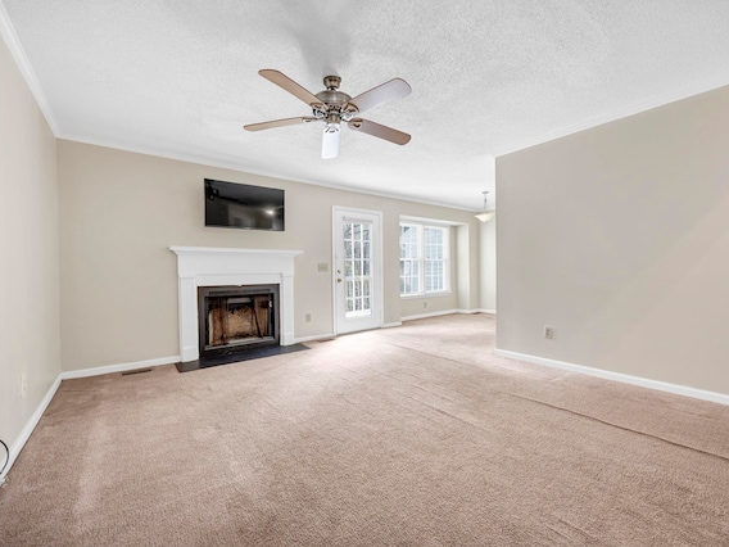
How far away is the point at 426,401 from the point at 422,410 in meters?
0.17

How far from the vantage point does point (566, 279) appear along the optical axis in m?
3.28

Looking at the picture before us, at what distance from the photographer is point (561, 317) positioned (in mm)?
3323

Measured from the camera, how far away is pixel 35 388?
8.36ft

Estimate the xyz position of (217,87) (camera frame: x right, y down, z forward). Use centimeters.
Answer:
(-111, -141, 255)

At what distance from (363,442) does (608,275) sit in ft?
8.83

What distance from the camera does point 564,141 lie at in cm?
327

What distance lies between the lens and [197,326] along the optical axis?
4131 millimetres

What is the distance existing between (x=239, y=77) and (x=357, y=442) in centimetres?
264

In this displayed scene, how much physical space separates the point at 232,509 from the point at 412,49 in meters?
2.70

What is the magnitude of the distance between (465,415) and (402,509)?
107cm

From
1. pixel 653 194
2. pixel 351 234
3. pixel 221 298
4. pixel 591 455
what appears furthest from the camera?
pixel 351 234

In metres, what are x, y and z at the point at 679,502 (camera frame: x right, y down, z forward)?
(1.45, 1.05, 1.43)

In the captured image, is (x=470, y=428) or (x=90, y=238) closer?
(x=470, y=428)

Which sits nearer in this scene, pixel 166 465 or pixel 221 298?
pixel 166 465

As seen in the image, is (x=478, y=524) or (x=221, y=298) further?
(x=221, y=298)

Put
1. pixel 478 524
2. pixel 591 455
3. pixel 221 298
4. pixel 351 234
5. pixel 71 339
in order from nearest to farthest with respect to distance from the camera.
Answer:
pixel 478 524 < pixel 591 455 < pixel 71 339 < pixel 221 298 < pixel 351 234

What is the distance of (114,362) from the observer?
3.69 meters

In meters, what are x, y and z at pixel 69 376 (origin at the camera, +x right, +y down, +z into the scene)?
(-2.96, 1.05, 3.47)

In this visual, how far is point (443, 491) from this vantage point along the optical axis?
1.58m

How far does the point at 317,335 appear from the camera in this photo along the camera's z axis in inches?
204

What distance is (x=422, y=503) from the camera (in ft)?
4.92

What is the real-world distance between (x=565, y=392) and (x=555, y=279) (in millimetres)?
1187
